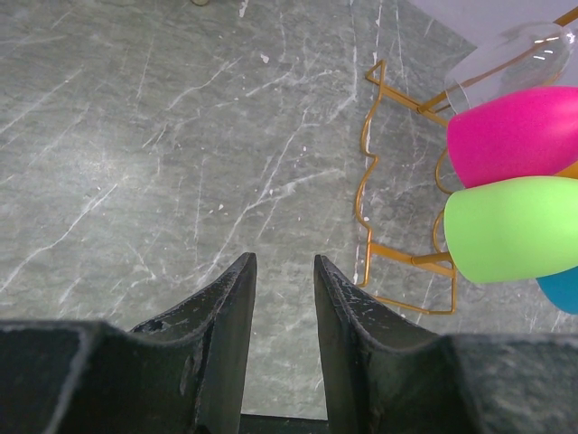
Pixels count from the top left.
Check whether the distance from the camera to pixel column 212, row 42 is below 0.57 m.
Yes.
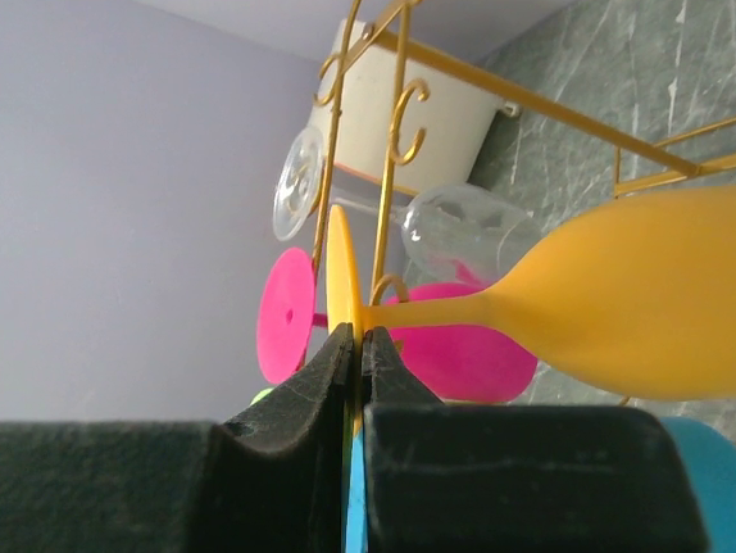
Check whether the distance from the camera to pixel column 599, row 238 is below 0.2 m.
Yes.
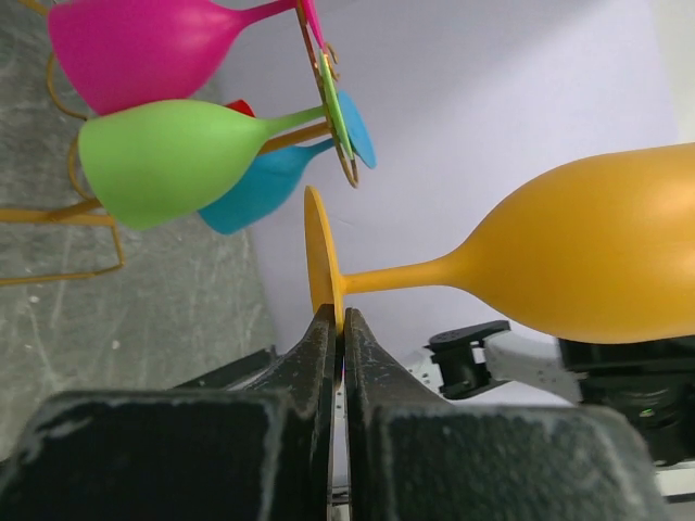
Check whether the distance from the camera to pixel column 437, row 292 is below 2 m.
Yes.
